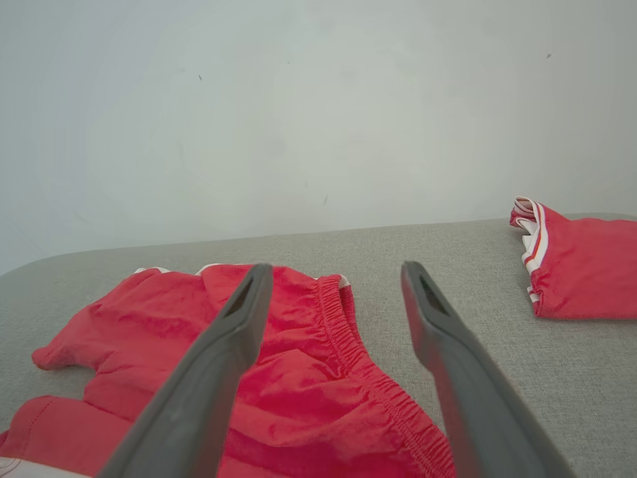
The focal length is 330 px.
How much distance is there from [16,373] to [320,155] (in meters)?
0.504

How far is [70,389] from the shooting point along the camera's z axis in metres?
0.268

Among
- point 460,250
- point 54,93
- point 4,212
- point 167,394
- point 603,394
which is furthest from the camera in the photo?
point 4,212

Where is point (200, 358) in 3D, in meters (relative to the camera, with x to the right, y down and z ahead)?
(-0.027, 0.027, 0.073)

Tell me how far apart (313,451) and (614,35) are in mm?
666

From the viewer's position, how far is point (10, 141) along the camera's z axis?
2.440 ft

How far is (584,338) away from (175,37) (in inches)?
28.02

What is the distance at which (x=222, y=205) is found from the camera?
2.277 feet

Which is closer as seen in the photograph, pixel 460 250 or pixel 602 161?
pixel 460 250

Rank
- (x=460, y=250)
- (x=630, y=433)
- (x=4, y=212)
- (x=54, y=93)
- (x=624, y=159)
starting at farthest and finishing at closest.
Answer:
1. (x=4, y=212)
2. (x=54, y=93)
3. (x=624, y=159)
4. (x=460, y=250)
5. (x=630, y=433)

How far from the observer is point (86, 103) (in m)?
0.671

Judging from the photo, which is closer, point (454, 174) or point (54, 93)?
point (454, 174)

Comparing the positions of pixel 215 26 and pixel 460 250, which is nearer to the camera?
pixel 460 250

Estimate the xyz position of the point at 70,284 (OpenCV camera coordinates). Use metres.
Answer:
(-0.337, 0.062, 0.457)

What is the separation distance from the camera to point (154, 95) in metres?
0.634

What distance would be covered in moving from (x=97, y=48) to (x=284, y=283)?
63.2cm

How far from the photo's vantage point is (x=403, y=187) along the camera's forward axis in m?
0.599

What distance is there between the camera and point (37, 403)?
22.8cm

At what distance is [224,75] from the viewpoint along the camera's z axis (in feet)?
1.946

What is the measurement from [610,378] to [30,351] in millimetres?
498

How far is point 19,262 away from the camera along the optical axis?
2.925 ft

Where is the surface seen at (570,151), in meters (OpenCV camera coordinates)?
(0.425, -0.149, 0.511)

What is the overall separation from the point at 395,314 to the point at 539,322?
0.115m
